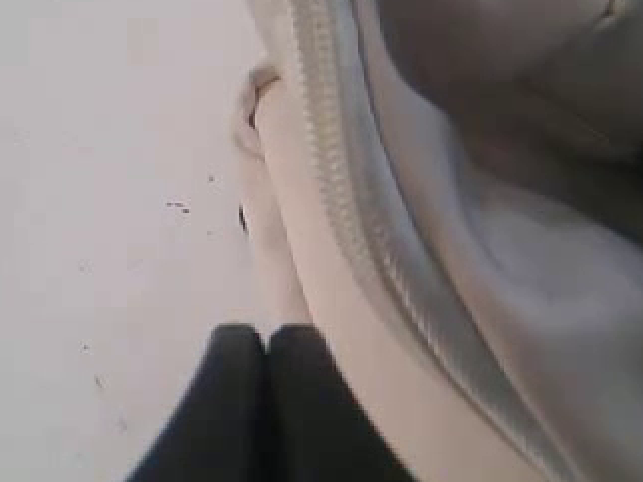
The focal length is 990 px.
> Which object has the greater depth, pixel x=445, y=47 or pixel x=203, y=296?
pixel x=203, y=296
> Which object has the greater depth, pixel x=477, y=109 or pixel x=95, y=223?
pixel x=95, y=223
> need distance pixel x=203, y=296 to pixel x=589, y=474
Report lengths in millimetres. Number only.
167
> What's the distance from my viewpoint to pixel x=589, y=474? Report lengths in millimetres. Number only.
142
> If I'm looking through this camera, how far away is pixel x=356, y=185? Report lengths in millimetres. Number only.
134
